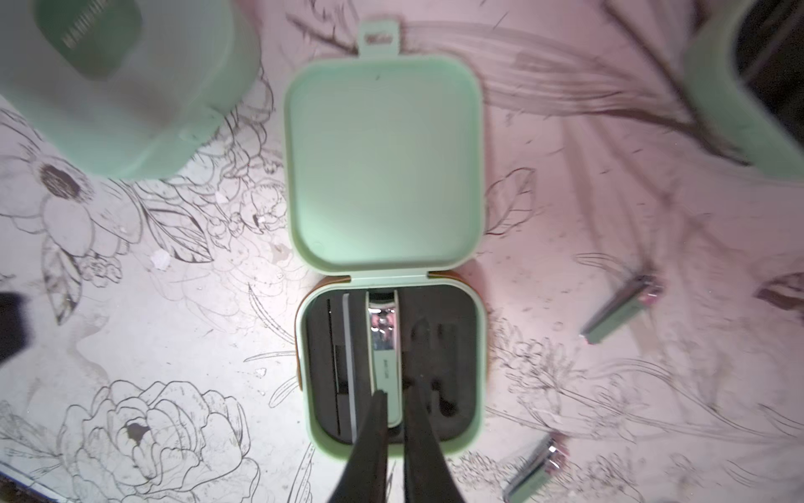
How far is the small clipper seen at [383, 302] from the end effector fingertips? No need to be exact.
approx 7 cm
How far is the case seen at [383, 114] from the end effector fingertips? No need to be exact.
approx 13 cm
